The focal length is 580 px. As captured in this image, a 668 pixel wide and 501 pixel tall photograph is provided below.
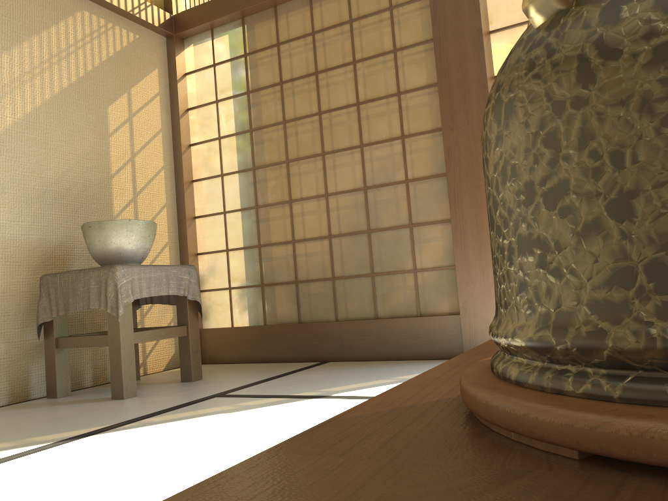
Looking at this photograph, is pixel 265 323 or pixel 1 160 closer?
pixel 1 160

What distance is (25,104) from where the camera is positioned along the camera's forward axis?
9.76 ft

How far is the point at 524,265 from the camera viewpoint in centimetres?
20

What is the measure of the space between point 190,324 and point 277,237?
2.94 feet

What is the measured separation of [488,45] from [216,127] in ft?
5.93

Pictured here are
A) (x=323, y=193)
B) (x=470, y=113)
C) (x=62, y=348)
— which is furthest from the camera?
(x=323, y=193)

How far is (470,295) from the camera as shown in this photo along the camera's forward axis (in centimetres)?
295

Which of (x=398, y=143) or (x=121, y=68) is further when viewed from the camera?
(x=121, y=68)

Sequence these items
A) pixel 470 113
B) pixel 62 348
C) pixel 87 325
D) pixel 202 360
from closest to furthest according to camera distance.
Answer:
1. pixel 62 348
2. pixel 470 113
3. pixel 87 325
4. pixel 202 360

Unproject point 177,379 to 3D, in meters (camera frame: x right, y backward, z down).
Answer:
(-0.83, -3.06, 0.68)

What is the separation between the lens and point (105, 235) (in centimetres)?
274

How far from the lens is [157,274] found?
2.76 m

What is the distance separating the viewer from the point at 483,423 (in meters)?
0.20

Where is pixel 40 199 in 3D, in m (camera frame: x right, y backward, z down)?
(-1.52, -2.99, -0.27)

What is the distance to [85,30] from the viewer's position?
11.0ft

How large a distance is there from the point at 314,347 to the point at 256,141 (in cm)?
136

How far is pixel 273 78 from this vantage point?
12.0 ft

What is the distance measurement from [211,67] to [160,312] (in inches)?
65.5

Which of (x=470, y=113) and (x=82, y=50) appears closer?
(x=470, y=113)

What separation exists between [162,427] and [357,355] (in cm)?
157

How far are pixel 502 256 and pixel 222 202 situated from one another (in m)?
3.71

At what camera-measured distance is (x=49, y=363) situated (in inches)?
108

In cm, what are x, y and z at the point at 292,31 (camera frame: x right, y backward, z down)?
(-26, -360, -136)
